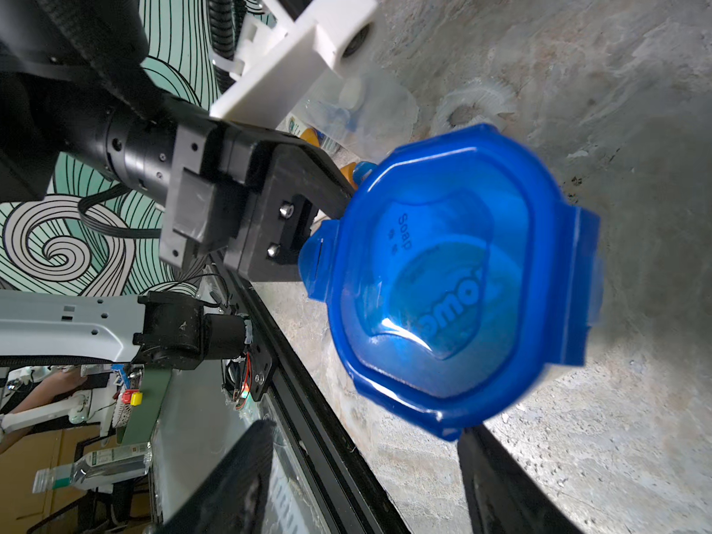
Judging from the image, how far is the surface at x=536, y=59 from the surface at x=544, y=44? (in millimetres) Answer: 11 millimetres
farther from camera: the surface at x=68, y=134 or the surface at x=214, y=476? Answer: the surface at x=68, y=134
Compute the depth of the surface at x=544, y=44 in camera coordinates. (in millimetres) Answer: 229 millimetres
